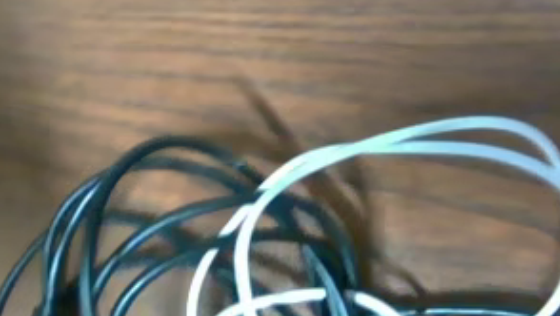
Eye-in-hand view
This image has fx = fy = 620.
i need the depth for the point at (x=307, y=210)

239 mm.

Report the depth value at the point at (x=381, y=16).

255 mm.

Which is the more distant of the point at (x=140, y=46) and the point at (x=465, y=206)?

The point at (x=140, y=46).

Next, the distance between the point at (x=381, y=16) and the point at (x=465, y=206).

80 mm.

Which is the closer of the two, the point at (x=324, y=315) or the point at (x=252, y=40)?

The point at (x=324, y=315).

